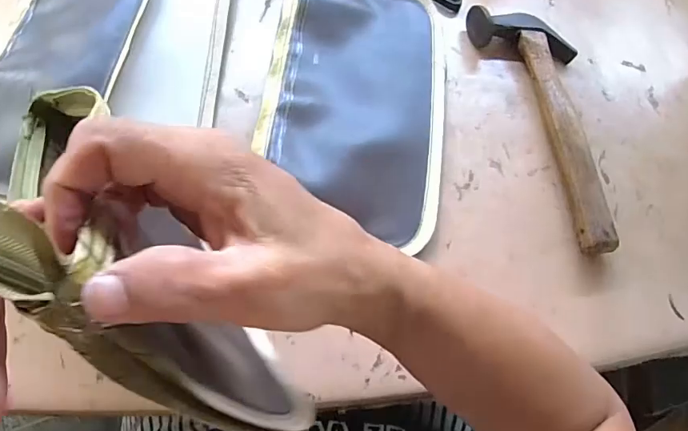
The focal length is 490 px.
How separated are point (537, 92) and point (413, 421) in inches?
10.75

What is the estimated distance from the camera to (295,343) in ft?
0.969

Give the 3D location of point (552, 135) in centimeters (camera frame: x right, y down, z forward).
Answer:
(15.9, -6.3, 34.3)

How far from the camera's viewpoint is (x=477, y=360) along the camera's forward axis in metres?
0.199

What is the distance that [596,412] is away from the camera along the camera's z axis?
0.736 ft

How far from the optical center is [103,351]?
4.76 inches

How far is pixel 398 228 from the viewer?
316 mm

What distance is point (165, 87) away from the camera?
0.321m

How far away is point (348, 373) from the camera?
0.291m

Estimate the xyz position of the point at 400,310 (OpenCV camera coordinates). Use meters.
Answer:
(0.021, 0.034, 0.175)

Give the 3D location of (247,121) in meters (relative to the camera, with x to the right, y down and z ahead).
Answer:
(-0.066, -0.066, 0.336)

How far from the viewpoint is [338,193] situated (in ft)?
1.022

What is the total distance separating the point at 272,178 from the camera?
14.3 cm
